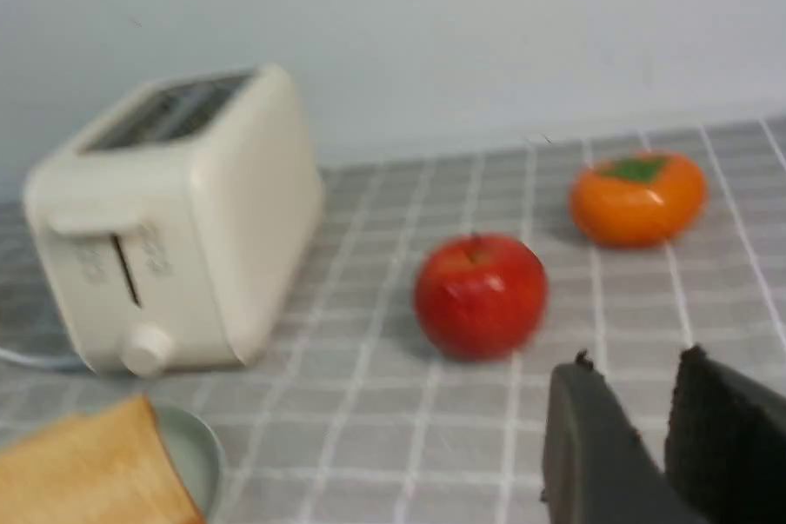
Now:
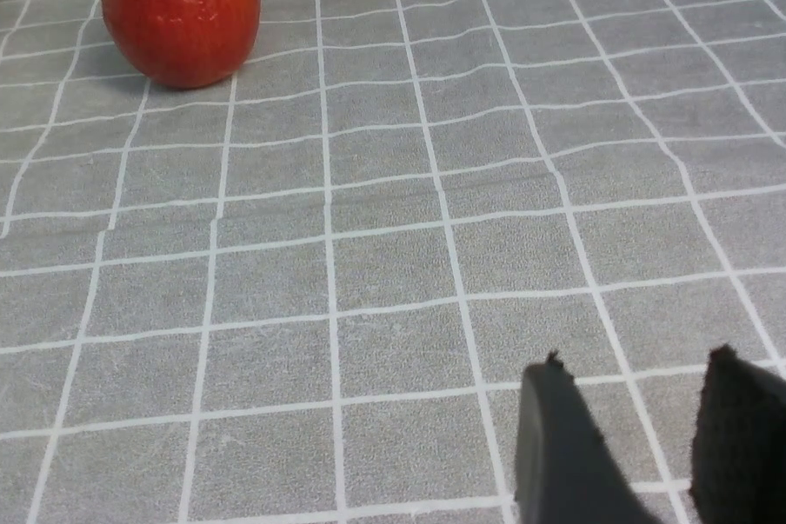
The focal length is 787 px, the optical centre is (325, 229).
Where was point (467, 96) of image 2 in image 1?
hidden
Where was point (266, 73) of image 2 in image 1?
[547, 353]
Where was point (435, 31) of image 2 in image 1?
[716, 324]
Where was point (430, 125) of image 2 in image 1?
hidden
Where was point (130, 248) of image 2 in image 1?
[425, 516]
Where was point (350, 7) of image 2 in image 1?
[628, 292]
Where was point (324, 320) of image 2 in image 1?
out of view
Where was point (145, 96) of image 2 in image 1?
[437, 363]
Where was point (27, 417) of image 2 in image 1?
out of view
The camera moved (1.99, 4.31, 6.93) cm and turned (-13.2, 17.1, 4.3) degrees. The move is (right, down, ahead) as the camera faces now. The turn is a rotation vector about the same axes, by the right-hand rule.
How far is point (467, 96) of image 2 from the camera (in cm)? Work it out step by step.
In image 1: hidden, so can't triangulate
Depth by eye ≈ 39.2 cm
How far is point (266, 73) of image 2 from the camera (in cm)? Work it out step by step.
In image 1: (547, 353)
Lens distortion: small
Corrected for the turn = (547, 353) rotated by (13.2, -17.1, -4.3) degrees = (306, 161)
Parallax in y = 161 − 73 = 88 px
Pixels from centre = 161 − 229 = -68 px
Depth = (focal length × move down − pixels from centre × move ahead) ÷ parallax = (787 × 4.31 − (-68) × 6.93) ÷ 88 = (3391.97 − (-471.24)) ÷ 88 = 3863.21 ÷ 88 = 43.9 cm
